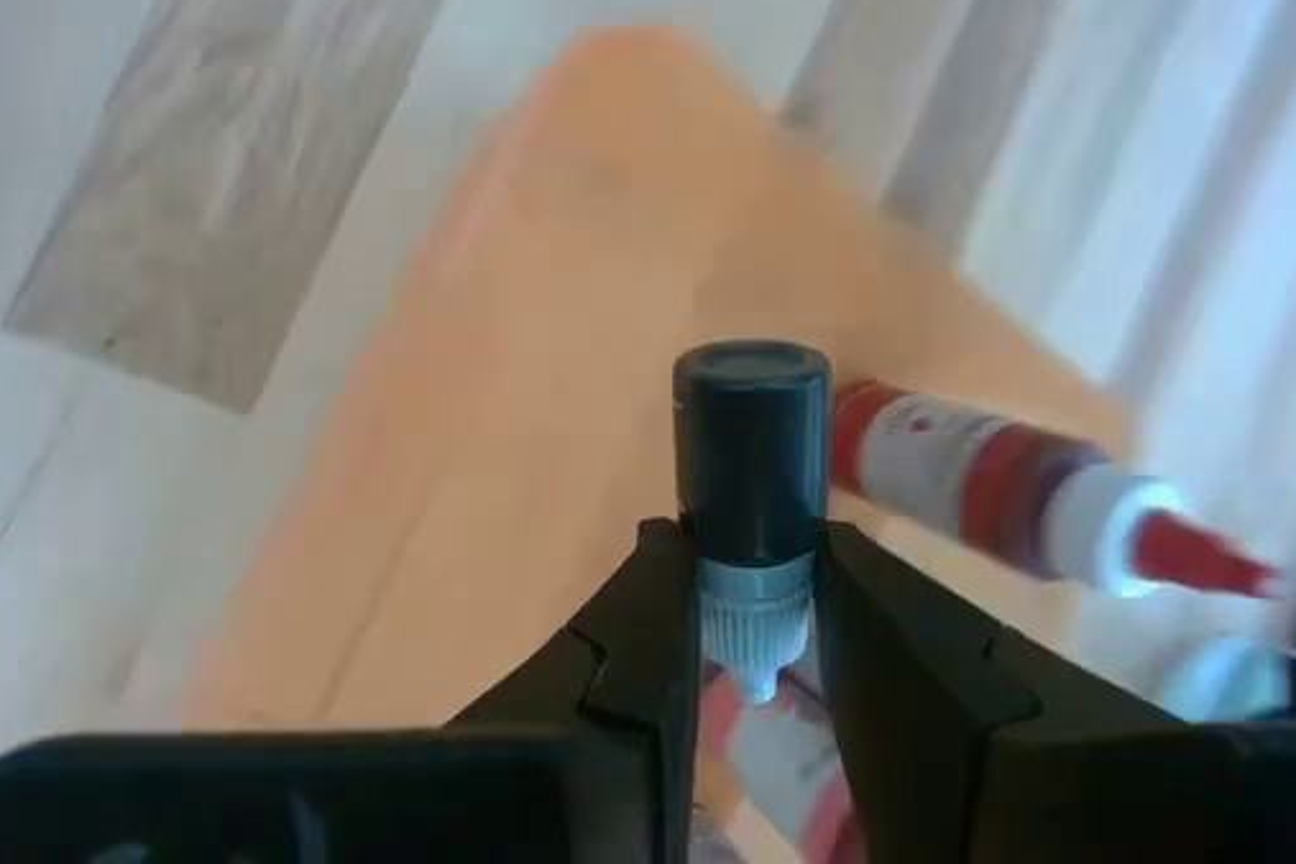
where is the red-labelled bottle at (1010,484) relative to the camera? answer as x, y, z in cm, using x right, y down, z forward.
(7.7, 1.7, 19.0)
